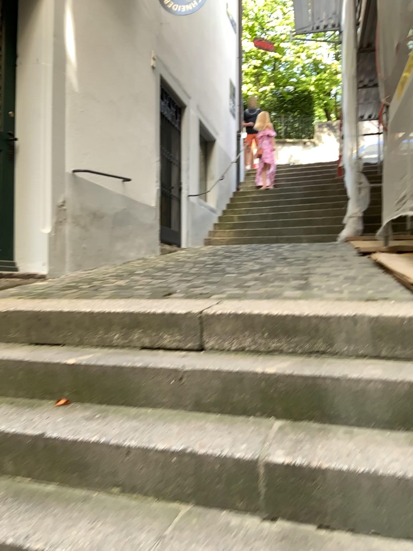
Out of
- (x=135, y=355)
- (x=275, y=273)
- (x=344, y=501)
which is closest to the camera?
(x=344, y=501)

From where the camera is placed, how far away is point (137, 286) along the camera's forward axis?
9.47 ft

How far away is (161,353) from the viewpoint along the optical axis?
1.81 meters

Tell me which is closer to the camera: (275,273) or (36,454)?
(36,454)

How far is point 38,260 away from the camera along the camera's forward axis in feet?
11.9

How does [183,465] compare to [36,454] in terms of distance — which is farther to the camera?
[36,454]

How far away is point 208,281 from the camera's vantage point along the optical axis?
2.84 metres

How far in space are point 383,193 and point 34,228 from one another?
2.96 metres

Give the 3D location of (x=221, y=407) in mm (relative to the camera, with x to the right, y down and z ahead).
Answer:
(50, 464, 1604)

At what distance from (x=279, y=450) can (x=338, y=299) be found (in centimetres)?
88

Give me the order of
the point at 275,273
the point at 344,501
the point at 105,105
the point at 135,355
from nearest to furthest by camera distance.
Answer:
1. the point at 344,501
2. the point at 135,355
3. the point at 275,273
4. the point at 105,105

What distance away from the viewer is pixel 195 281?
2871 millimetres

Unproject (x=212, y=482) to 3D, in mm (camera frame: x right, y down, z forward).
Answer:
(16, 592, 1305)

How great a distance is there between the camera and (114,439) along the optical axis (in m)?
1.42

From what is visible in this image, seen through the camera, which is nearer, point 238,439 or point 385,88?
point 238,439

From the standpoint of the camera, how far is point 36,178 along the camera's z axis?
143 inches

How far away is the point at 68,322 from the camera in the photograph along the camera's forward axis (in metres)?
2.10

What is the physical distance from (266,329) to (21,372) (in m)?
1.01

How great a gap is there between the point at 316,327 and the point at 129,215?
3562 millimetres

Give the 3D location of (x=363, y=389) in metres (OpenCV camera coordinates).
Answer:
(0.49, 0.36, 1.45)

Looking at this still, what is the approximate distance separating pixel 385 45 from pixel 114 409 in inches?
146

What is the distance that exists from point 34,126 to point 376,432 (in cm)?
336

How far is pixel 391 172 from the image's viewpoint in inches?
152
